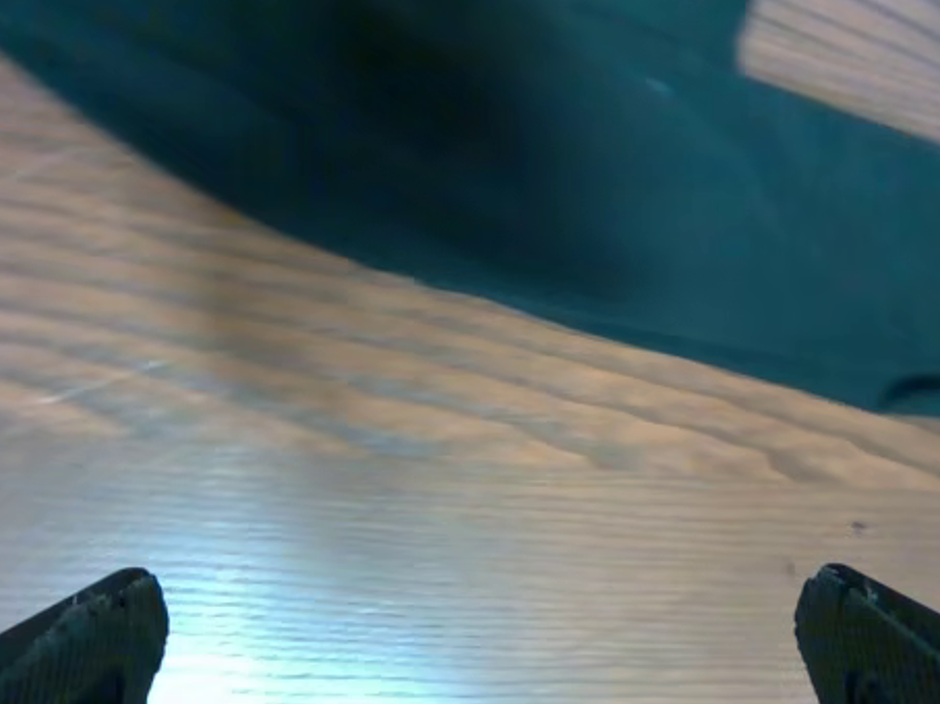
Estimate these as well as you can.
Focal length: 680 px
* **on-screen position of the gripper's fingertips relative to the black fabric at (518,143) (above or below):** below
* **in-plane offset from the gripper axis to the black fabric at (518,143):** right 1.3 cm / up 3.6 cm
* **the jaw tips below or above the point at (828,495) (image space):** below
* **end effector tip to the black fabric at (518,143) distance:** 19.7 cm
